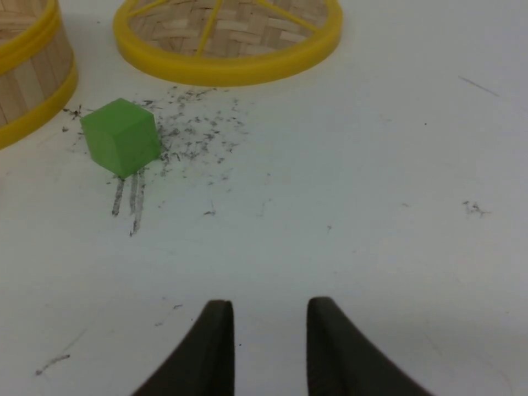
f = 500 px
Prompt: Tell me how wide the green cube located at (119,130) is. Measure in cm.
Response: My estimate is 5.0 cm.

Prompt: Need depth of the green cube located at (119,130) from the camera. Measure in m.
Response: Estimated at 0.318 m.

